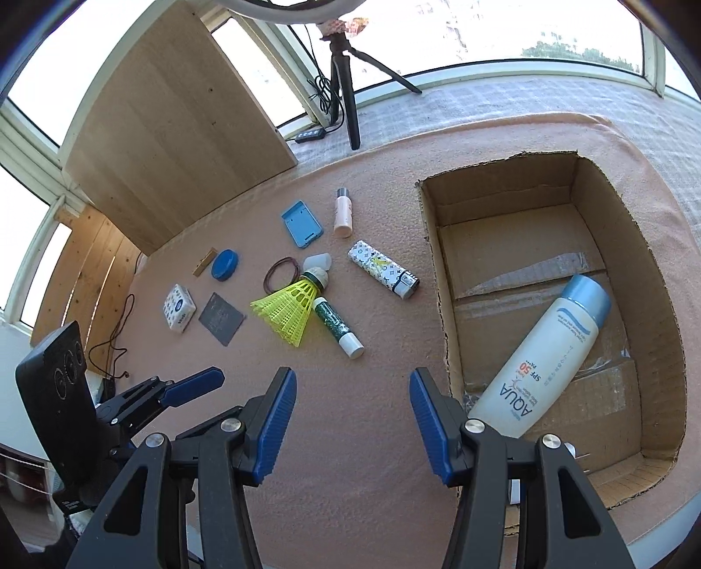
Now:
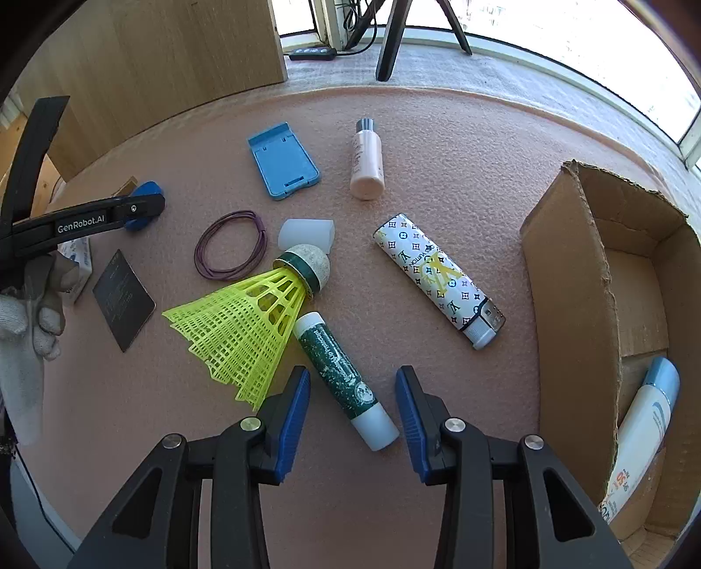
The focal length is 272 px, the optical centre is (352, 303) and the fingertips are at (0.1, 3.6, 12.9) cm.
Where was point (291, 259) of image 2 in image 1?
[306, 275]
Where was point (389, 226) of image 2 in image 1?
[353, 248]
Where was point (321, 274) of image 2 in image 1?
[322, 280]
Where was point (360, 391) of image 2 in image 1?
[341, 327]
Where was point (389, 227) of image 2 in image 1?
[353, 249]
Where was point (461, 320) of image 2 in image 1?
[390, 285]
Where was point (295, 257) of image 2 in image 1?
[308, 273]
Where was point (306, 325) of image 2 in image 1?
[317, 303]
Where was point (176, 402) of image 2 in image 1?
[258, 361]
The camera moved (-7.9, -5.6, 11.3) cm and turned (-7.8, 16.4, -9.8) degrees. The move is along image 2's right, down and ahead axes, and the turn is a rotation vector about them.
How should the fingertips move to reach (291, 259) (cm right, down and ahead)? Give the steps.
In image 1: (306, 275)
Lens distortion: small
Corrected for the turn = (306, 275) rotated by (7.8, -16.4, 9.8) degrees = (227, 216)
Parallax in x = 227 - 291 = -64 px
Pixels from centre = 227 - 352 = -125 px
Depth = (focal length × move right - pixels from centre × move ahead) / parallax = (272 × (-7.9) - (-125) × 11.3) / (-64) = (-2148.8 - (-1412.5)) / (-64) = -736.3 / (-64) = 11.5 cm
Right of the camera = (x - centre x) × depth / focal length = (291 - 352) × 11.5 / 272 = -2.6 cm
Down from the camera = (y - centre y) × depth / focal length = (259 - 303) × 11.5 / 272 = -1.9 cm
From the fingertips = (right, down, depth) - fingertips = (-2.6, -1.9, 11.5) - (0.1, 3.6, 12.9) = (-2.7, -5.5, -1.4) cm
Between the fingers? no
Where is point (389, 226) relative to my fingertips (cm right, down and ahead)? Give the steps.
In image 1: (353, 248)
Lens distortion: small
Corrected for the turn = (353, 248) rotated by (7.8, -16.4, 9.8) degrees = (285, 199)
Parallax in x = 285 - 389 = -104 px
Pixels from centre = 285 - 352 = -67 px
Depth = (focal length × move right - pixels from centre × move ahead) / parallax = (272 × (-7.9) - (-67) × 11.3) / (-104) = (-2148.8 - (-757.1)) / (-104) = -1391.7 / (-104) = 13.4 cm
Right of the camera = (x - centre x) × depth / focal length = (389 - 352) × 13.4 / 272 = 1.8 cm
Down from the camera = (y - centre y) × depth / focal length = (226 - 303) × 13.4 / 272 = -3.8 cm
From the fingertips = (right, down, depth) - fingertips = (1.8, -3.8, 13.4) - (0.1, 3.6, 12.9) = (1.7, -7.4, 0.5) cm
Between the fingers? no
